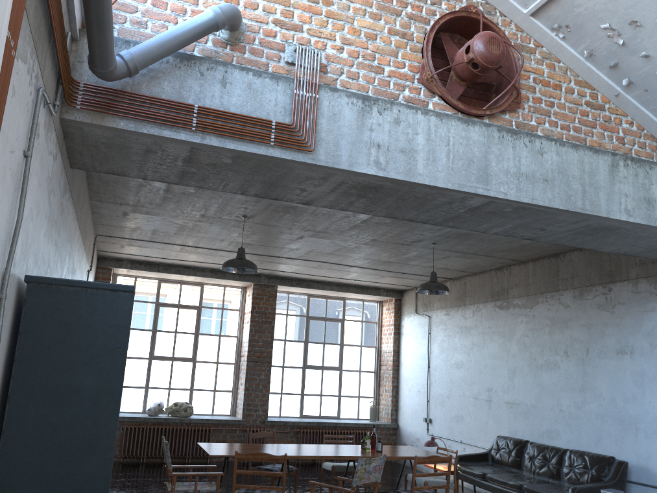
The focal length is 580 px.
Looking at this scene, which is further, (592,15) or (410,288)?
(410,288)

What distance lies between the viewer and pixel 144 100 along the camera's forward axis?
157 inches

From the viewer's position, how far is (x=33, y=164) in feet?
10.1

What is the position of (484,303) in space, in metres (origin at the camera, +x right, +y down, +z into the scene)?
(2.87, 1.04, 10.59)

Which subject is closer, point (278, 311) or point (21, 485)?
point (21, 485)

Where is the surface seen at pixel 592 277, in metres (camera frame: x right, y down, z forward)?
(3.77, 0.44, 8.23)

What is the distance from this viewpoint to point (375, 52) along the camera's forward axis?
4.90 m

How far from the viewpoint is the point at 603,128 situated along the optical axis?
5667 millimetres

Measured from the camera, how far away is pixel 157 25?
168 inches

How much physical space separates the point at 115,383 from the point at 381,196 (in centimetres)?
282

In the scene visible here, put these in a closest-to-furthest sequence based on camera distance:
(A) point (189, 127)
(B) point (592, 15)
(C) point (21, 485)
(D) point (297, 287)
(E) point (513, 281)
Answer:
1. (C) point (21, 485)
2. (A) point (189, 127)
3. (B) point (592, 15)
4. (E) point (513, 281)
5. (D) point (297, 287)

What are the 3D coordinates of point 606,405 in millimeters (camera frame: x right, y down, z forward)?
(3730, 2126, 7714)

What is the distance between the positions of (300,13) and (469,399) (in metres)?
8.11

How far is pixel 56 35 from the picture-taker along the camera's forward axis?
2993mm

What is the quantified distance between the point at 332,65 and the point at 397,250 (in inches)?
200

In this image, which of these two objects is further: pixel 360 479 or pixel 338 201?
pixel 360 479

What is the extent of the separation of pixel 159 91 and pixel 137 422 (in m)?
8.90

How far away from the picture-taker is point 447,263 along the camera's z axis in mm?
10261

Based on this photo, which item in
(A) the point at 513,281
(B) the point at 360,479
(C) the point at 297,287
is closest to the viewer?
(B) the point at 360,479

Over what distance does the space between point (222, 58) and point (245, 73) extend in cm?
24

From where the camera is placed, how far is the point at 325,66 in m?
4.70

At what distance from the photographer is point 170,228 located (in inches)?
345

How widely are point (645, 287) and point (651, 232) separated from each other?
6.37 feet
